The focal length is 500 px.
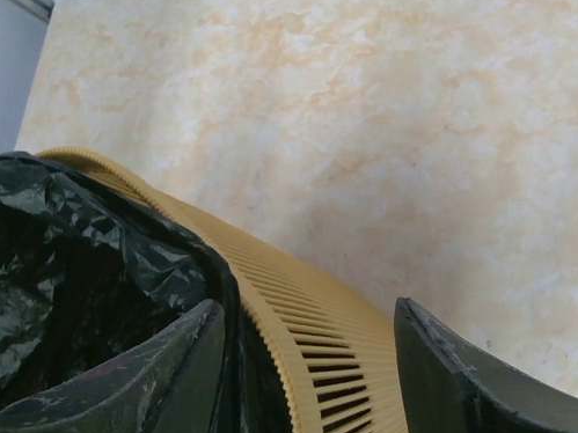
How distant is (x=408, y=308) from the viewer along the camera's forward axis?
133mm

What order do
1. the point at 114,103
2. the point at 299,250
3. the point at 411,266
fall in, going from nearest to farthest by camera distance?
the point at 411,266, the point at 299,250, the point at 114,103

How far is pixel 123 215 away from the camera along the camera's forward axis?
0.196 m

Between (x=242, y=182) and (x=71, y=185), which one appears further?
(x=242, y=182)

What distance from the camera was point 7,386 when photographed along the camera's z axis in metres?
0.287

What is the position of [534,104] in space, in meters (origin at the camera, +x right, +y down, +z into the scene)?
(0.223, -0.101, 0.443)

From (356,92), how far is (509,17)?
163mm

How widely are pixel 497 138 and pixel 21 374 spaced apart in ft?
1.357

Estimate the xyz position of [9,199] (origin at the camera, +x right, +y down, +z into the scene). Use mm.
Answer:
(-113, -7, 210)

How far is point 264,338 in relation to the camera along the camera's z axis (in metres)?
0.180

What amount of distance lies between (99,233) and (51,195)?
0.026 metres

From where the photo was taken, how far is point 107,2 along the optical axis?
30.51 inches

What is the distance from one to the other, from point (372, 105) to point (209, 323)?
43.4 cm

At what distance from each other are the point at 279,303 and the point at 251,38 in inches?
18.92

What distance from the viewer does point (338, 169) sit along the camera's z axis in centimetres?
52.4

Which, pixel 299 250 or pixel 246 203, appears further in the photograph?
pixel 246 203

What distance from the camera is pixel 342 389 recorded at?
218mm

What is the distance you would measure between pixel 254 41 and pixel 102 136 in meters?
0.254

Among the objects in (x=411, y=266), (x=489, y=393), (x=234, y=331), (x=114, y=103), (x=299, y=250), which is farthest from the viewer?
(x=114, y=103)

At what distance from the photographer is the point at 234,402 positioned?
17.1cm

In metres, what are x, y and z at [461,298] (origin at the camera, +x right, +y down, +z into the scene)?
(0.154, 0.073, 0.434)

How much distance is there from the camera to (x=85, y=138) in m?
0.727
